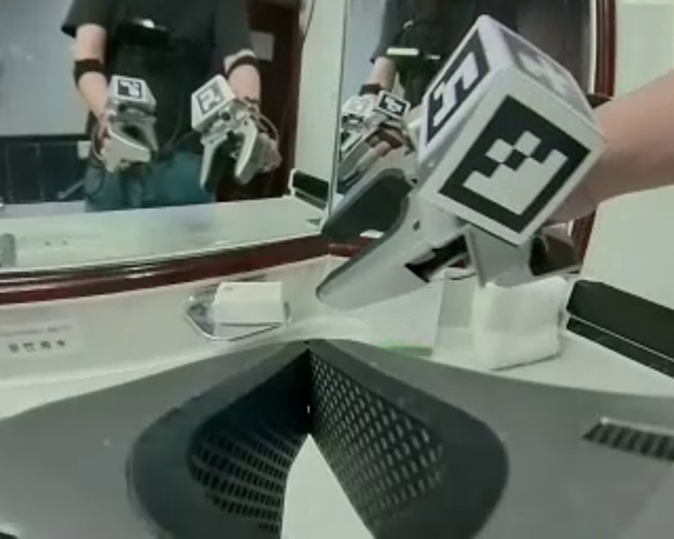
1. What depth does the camera see the dish located at column 201, row 321 at?
310 millimeters
2. Let me know the depth of pixel column 220, row 329.
307 millimeters
3. Is pixel column 51, row 108 nearer to the point the photo was taken from than pixel column 60, row 163?
Yes
4. What's the distance from my viewpoint to pixel column 51, row 285?
246 millimeters
5. Which of pixel column 247, row 249 or pixel column 72, row 135 is the shorter distance from the camera?
Pixel column 247, row 249
6. does pixel column 22, row 201 exceed 3600 millimeters in distance from the camera
No
7. How much distance lies between pixel column 220, row 329 and pixel column 51, row 285, point to point?
174 millimeters
